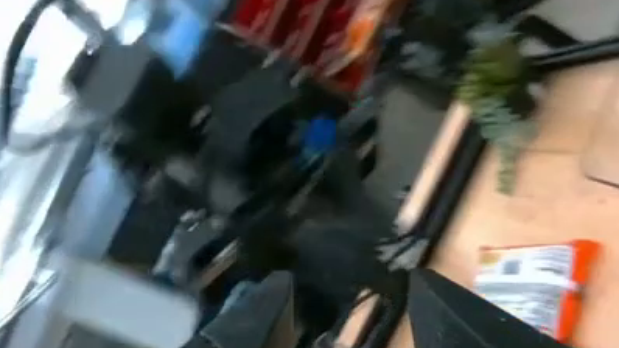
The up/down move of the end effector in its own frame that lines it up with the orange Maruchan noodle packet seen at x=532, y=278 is 18.3 cm down.
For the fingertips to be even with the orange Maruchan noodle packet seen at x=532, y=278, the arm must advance 33.3 cm.
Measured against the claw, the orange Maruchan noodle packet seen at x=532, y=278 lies right.
